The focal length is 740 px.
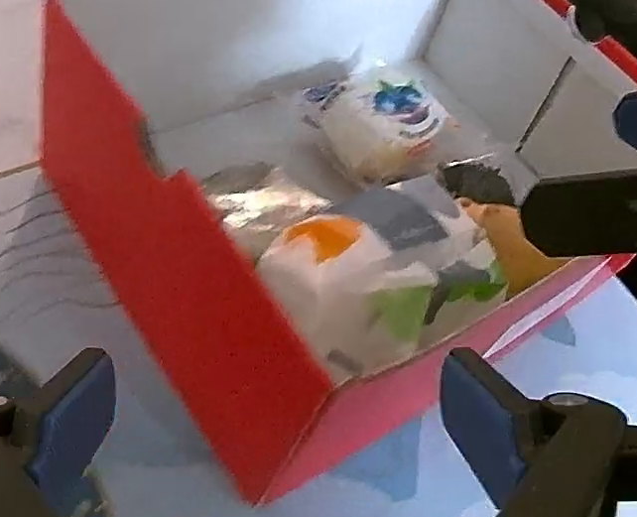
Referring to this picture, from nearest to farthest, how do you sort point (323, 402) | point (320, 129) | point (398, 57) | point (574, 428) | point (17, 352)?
point (574, 428), point (323, 402), point (17, 352), point (320, 129), point (398, 57)

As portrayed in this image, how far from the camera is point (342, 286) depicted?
27.5 centimetres

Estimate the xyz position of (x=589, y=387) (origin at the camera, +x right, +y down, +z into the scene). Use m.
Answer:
(0.143, 0.070, 0.369)

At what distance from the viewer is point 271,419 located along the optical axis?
24.0cm

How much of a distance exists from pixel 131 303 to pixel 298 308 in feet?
0.268

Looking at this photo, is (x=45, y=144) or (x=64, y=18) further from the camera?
(x=45, y=144)

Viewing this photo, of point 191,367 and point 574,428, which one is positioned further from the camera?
point 191,367

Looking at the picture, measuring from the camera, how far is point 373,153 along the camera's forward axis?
379mm

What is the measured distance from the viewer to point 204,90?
1.283 ft

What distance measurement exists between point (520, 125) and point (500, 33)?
5.9 cm

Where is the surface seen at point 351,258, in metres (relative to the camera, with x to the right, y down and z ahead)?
(0.012, 0.000, 0.279)

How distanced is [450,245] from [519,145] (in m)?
0.171

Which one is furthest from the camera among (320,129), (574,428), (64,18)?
(320,129)

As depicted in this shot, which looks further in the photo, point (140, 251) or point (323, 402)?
point (140, 251)

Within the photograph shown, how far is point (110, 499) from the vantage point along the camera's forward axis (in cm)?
27.3

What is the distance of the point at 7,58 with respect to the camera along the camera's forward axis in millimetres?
403

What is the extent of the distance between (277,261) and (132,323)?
3.22 inches

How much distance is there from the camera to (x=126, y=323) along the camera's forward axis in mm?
324

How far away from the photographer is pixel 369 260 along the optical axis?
280 mm

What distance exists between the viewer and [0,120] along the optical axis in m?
0.373

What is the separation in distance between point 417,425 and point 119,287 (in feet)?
0.482

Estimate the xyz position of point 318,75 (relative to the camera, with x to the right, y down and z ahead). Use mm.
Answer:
(0, -112, 446)

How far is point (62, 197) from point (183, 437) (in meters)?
0.134
